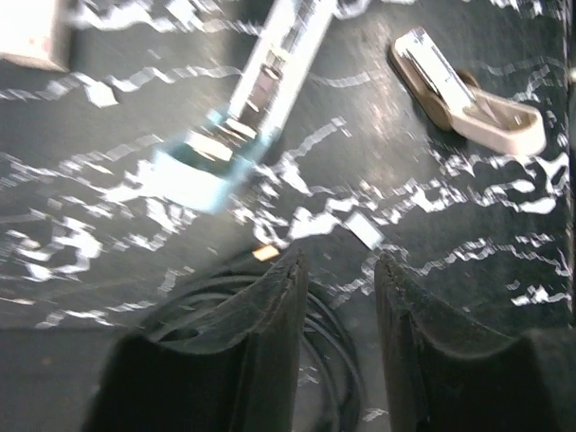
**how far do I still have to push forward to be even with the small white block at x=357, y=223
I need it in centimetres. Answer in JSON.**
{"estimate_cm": 8.0}

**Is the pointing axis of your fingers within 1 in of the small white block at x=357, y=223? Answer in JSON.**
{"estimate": false}

